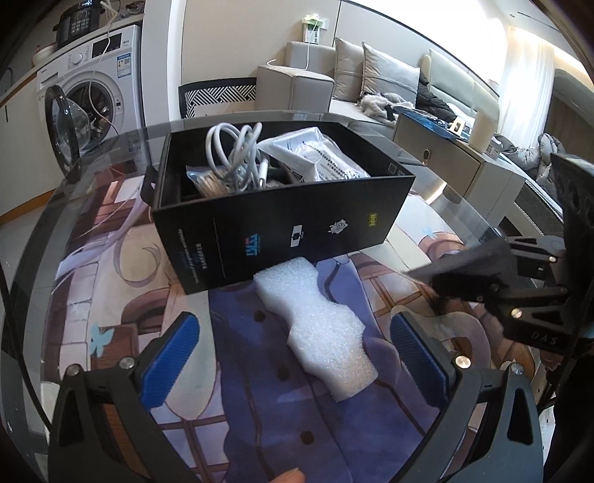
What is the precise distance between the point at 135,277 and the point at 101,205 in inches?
5.54

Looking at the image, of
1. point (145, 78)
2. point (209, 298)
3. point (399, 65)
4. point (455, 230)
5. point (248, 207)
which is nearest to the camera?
point (248, 207)

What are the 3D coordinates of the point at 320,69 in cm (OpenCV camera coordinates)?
(16.7, -119.7, 118.8)

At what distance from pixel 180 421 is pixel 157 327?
0.209ft

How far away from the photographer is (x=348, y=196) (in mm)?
140

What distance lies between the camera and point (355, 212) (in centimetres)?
15.5

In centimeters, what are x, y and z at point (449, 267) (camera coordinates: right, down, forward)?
(10.2, 1.4, 12.6)

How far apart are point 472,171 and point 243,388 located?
2.587 feet

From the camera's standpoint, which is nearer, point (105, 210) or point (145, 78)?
point (105, 210)

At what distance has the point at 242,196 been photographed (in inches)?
4.24

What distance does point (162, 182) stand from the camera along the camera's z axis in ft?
0.362

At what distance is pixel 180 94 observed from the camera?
107.1cm

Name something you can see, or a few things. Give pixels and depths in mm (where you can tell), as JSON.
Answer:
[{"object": "washing machine", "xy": [93, 86]}, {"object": "black box", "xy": [282, 227], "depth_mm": 136}, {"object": "low cabinet", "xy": [457, 160], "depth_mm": 570}, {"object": "white foam block", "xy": [319, 327], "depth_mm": 121}, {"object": "sofa", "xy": [351, 110], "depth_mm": 1040}]

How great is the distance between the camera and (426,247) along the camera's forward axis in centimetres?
21.2

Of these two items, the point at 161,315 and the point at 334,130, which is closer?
the point at 161,315

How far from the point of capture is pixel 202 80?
1.130 m

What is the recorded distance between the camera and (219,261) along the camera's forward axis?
135 millimetres

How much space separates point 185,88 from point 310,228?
61.87 inches
